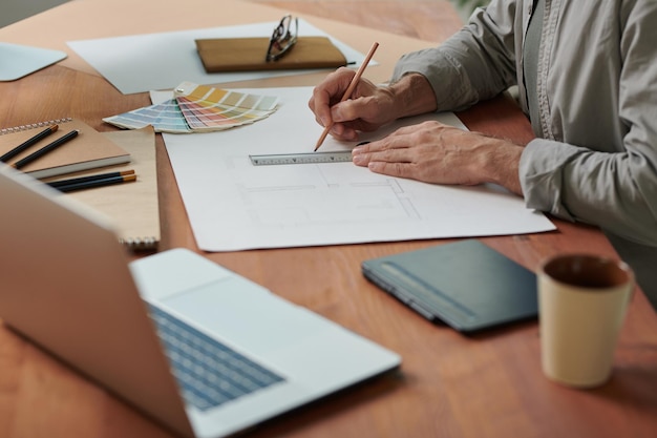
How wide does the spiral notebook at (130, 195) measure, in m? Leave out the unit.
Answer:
0.128
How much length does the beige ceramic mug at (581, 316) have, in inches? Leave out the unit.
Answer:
4.4
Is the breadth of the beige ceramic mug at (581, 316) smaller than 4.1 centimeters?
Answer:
Nope.
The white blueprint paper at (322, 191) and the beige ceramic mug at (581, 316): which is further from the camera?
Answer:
white blueprint paper
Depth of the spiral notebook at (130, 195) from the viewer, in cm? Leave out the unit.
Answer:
158.1
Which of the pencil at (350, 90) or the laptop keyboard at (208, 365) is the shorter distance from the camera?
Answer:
laptop keyboard
